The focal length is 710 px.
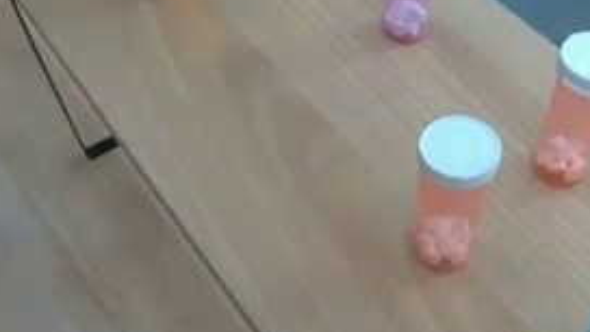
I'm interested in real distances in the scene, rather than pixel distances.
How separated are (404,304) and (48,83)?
0.40m

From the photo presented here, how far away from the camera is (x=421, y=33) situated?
0.35 metres

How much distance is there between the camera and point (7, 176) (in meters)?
0.51

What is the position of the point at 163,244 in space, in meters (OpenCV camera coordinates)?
(-0.085, 0.052, 0.465)

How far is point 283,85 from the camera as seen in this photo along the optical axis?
337 mm

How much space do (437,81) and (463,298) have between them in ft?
0.38

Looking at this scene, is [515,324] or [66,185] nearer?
[515,324]

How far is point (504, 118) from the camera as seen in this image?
314mm

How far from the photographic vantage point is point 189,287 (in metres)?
0.44

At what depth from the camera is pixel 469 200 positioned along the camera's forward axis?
0.23m

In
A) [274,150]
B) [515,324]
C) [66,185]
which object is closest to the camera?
[515,324]

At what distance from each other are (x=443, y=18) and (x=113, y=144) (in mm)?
266

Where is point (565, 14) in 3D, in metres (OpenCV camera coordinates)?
(0.700, -0.389, 1.827)

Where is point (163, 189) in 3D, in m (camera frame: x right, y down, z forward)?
(-0.055, 0.011, 0.303)

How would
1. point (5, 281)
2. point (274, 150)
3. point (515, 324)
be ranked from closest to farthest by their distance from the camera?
1. point (515, 324)
2. point (274, 150)
3. point (5, 281)

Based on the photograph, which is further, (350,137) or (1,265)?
(1,265)

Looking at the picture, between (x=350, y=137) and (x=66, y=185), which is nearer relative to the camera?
(x=350, y=137)

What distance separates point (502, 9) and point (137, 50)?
7.17 inches

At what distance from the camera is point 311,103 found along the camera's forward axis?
329mm

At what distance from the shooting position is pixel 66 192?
1.633 feet

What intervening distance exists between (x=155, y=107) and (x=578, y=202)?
0.19 meters

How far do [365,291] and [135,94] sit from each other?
0.15 meters

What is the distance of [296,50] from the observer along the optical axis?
35.1cm
